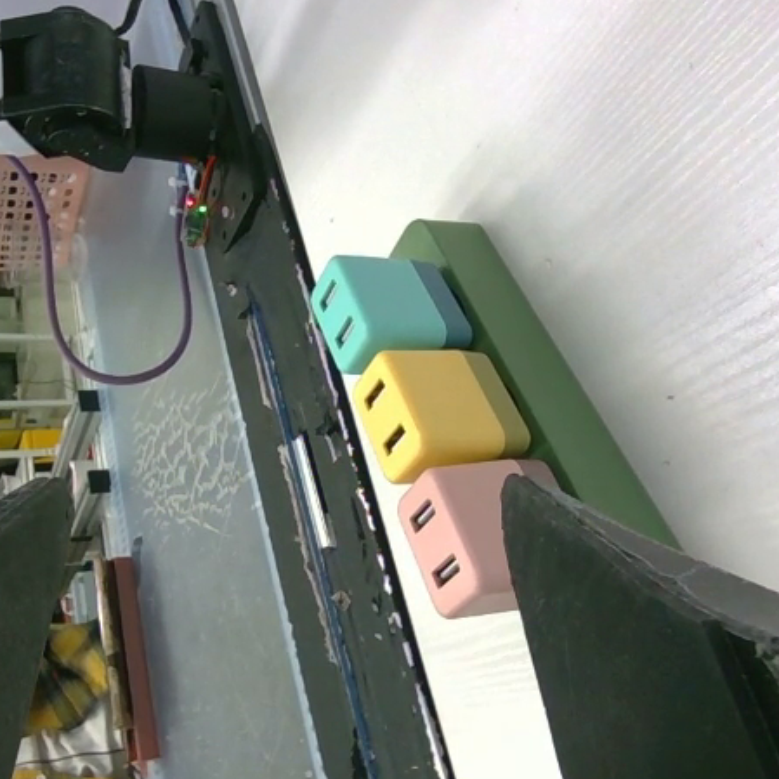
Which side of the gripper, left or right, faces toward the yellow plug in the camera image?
right

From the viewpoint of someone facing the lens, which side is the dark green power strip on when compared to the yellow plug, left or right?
left

